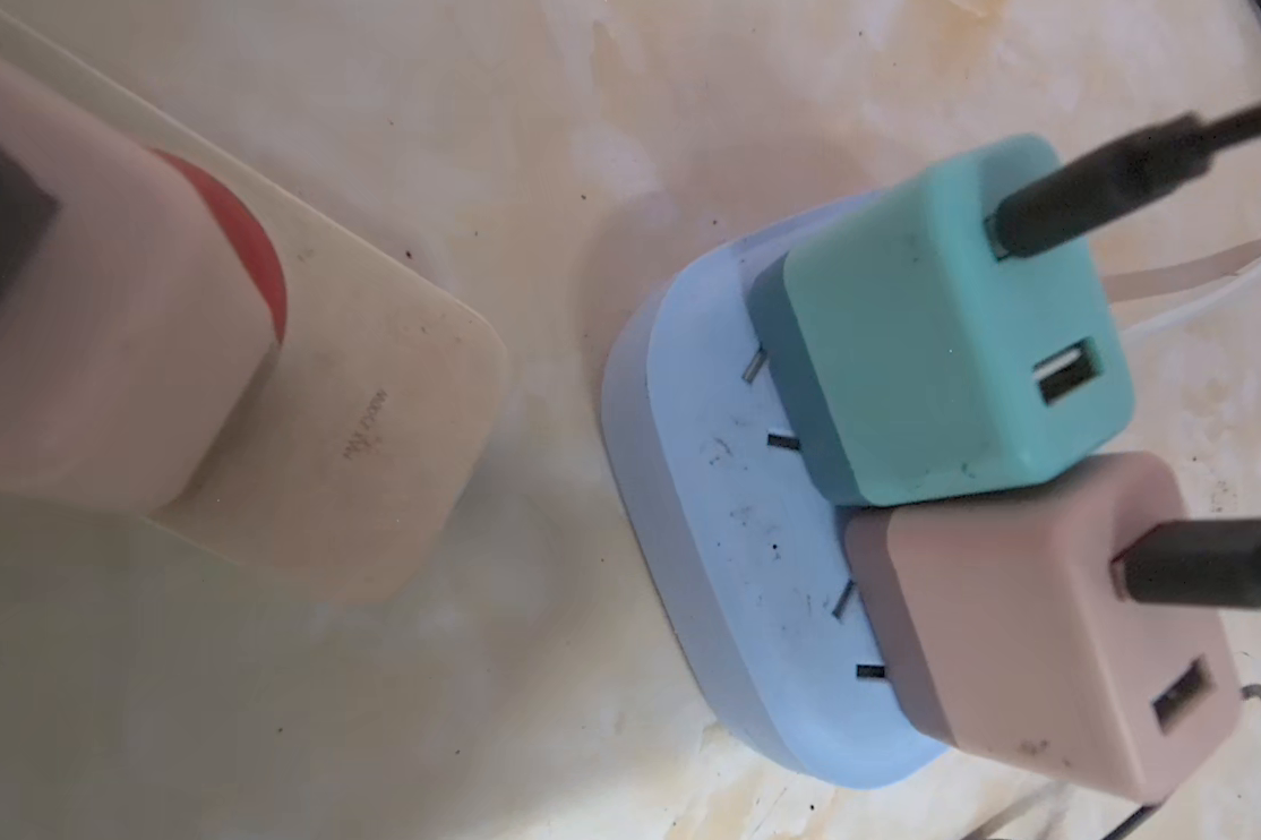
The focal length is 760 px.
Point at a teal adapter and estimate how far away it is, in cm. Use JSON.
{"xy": [941, 336], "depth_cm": 9.7}
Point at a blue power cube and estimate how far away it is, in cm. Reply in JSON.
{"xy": [703, 500], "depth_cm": 12.8}
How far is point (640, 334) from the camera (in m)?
0.13
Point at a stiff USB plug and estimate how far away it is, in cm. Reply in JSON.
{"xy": [1218, 563], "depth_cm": 8.6}
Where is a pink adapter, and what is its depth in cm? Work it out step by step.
Location: (1043, 653)
Opposite edges: (1007, 495), (1094, 788)
Size in the image = sqrt((1094 - 1007)^2 + (788 - 495)^2) = 306 px
Real size ≈ 3.9 cm
Depth = focal length * real size / size in the image = 760 * 3.9 / 306 = 9.7 cm
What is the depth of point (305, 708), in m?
0.13
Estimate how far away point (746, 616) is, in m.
0.13
